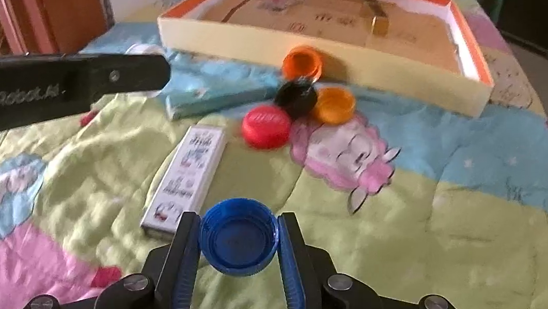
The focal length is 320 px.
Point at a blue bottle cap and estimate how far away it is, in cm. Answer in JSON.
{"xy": [239, 243], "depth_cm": 11.4}
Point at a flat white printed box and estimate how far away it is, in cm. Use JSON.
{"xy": [185, 180], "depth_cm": 16.9}
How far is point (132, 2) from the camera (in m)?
0.38
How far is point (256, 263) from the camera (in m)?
0.11
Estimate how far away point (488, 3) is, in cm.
163.7
